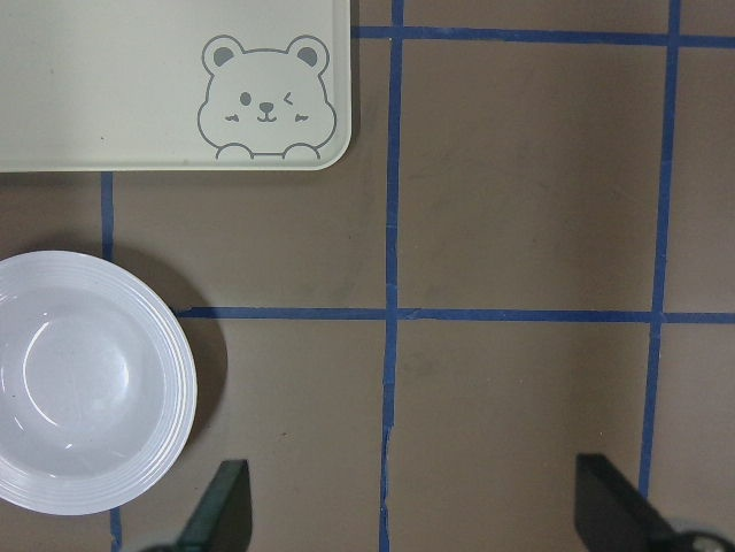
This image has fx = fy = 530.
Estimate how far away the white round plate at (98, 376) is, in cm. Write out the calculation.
Real size ≈ 21.7 cm
Edge pixels: (98, 259), (98, 511)
Size in the image = 511 − 259 = 252 px
Depth = focal length × real size ÷ size in the image = 530 × 21.7 ÷ 252 = 45.6 cm
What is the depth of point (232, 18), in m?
0.440
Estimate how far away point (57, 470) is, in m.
0.458
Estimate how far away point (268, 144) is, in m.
0.451
